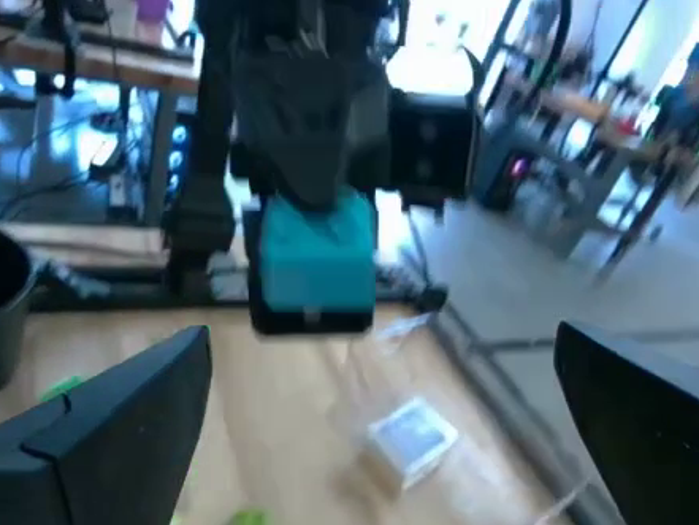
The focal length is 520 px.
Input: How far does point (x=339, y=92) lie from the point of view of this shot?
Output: 192 mm
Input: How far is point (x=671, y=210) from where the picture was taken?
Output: 4667 mm
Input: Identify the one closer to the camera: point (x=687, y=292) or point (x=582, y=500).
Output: point (x=582, y=500)
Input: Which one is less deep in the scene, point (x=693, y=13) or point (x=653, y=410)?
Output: point (x=653, y=410)
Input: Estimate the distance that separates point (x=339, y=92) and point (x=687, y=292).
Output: 3987 mm
